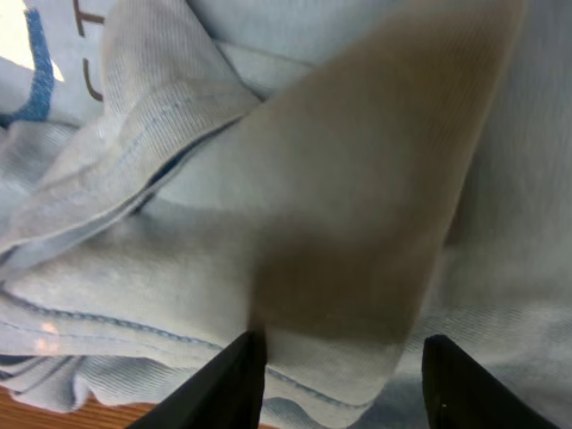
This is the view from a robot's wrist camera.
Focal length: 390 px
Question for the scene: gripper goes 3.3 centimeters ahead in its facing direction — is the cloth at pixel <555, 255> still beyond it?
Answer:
No
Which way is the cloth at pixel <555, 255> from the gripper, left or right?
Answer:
right
